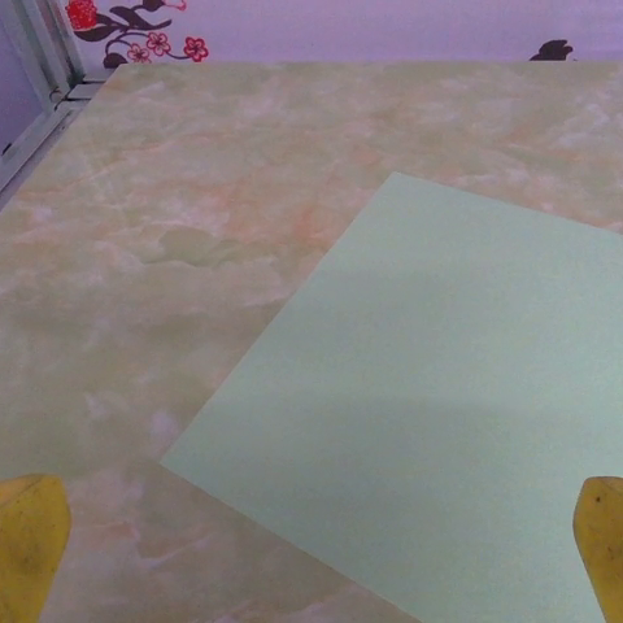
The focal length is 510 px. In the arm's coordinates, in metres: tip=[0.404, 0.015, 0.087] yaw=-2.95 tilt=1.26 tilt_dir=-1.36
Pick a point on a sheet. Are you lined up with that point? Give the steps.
Sheet: at (482, 403)
Where the gripper would land if lowered straight down: (330, 585)
Gap right in the image ≈ 0.056 m
Gap up in the image ≈ 0.062 m
Image right, in the arm's axes = (cos(yaw), sin(yaw)) = (cos(-2.95), sin(-2.95)) = (-0.982, -0.190)
Image up, in the arm's axes = (-sin(yaw), cos(yaw)) = (0.190, -0.982)
Move = gap right × image right + gap up × image up = 0.056 × (-0.982, -0.190) + 0.062 × (0.190, -0.982) = (-0.043, -0.072) m
Goal = tip + move = (0.404, 0.015) + (-0.043, -0.072) = (0.361, -0.057) m
Length of the move = √((-0.043)² + (-0.072)²) = 0.084 m
Lined up (within 0.02 m)? 0.084 ≥ 0.02, so no
